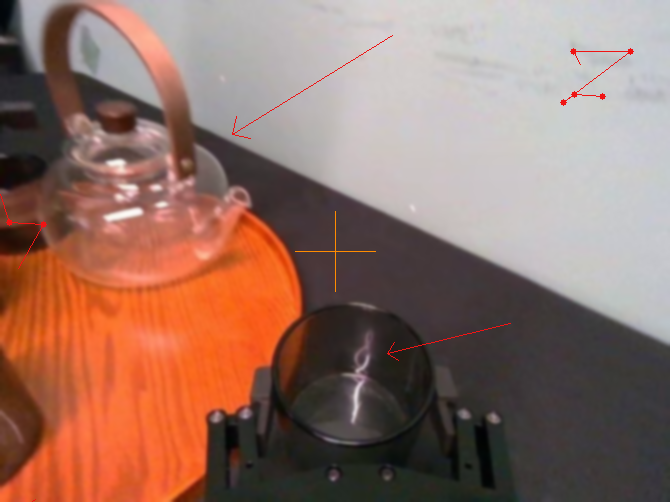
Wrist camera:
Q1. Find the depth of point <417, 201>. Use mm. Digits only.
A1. 422

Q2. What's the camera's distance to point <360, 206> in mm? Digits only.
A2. 447

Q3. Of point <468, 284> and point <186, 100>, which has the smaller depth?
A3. point <186, 100>

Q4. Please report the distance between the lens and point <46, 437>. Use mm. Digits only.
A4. 223

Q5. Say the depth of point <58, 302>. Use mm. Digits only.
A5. 300

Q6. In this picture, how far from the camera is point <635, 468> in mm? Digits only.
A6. 240

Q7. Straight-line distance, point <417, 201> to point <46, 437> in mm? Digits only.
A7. 349

